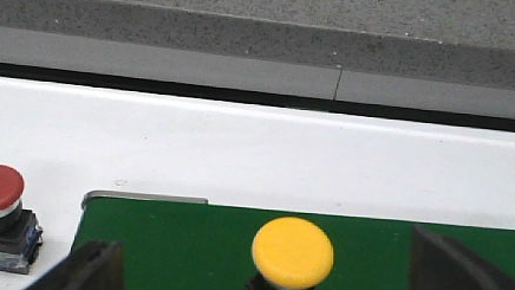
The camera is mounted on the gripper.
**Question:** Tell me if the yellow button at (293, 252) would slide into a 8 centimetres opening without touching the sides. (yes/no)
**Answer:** yes

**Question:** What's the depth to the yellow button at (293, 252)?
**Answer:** 26.7 centimetres

